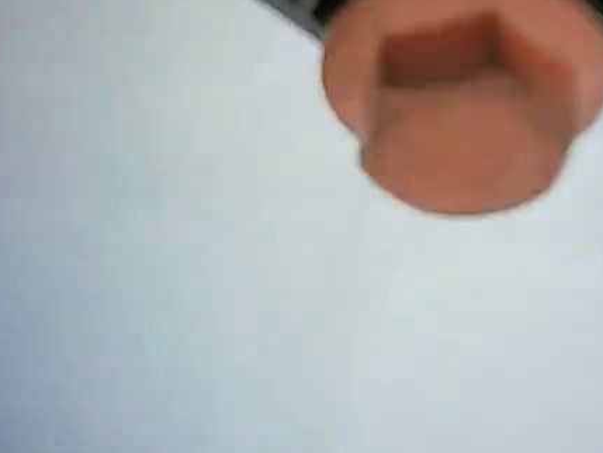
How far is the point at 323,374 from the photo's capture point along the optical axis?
22.4cm

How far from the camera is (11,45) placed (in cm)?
17.5

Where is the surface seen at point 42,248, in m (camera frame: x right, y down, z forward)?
(-0.083, 0.007, 0.204)

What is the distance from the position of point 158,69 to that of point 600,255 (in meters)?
0.147

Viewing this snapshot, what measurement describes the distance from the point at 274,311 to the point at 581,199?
0.337ft

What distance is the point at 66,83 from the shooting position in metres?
0.180

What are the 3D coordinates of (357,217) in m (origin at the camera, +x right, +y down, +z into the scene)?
(0.018, -0.003, 0.197)

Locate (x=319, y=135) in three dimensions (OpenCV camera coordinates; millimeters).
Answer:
(5, -27, 186)

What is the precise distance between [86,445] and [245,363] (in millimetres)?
70

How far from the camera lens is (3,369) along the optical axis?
0.224 meters

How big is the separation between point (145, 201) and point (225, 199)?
2.5cm

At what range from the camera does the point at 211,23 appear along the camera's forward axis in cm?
17.2

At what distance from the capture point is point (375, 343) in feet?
0.715

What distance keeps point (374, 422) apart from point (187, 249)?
9.4 centimetres

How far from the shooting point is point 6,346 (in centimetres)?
22.0

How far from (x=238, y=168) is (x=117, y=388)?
0.095 meters

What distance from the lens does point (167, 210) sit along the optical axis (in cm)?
19.7

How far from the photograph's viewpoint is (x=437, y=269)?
0.205 metres
